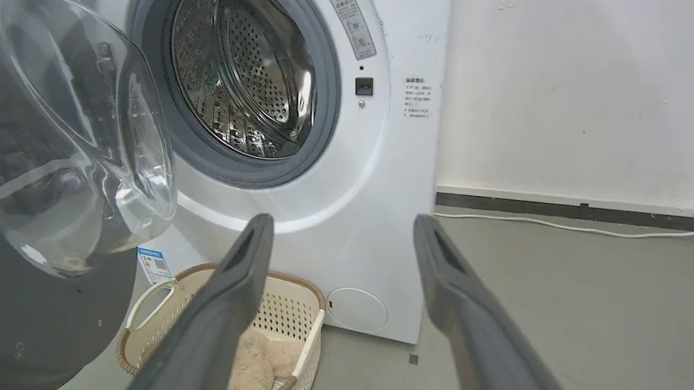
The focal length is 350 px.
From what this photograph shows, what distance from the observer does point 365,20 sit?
40.5 centimetres

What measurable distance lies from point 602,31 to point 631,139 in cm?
27.3

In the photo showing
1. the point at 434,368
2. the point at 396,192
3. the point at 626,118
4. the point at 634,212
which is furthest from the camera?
the point at 634,212

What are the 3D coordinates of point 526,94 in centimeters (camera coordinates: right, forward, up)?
(43.8, 87.4, 24.6)

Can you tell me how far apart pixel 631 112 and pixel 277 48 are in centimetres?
83.8

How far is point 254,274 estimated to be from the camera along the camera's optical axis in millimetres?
91

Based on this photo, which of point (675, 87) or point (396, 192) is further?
point (675, 87)

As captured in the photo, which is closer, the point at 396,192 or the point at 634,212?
the point at 396,192

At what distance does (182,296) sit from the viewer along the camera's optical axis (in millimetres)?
635

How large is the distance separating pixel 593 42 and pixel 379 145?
0.652m

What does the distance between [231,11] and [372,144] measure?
0.432m

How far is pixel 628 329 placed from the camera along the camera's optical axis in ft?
2.209

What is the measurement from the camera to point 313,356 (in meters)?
0.528

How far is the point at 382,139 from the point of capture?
459 millimetres

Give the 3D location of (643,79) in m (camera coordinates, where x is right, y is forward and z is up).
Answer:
(0.661, 0.793, 0.258)

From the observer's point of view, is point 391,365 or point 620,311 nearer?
point 391,365

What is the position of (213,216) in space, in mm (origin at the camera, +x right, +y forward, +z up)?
(-238, 619, -37)

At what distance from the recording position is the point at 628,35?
2.495ft

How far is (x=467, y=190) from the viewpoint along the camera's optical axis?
3.401ft

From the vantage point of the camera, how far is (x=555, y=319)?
2.319 ft

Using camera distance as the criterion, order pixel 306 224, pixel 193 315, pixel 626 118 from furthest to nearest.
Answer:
1. pixel 626 118
2. pixel 306 224
3. pixel 193 315

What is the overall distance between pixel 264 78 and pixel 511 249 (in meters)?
0.747

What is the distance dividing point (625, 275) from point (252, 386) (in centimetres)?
83.2
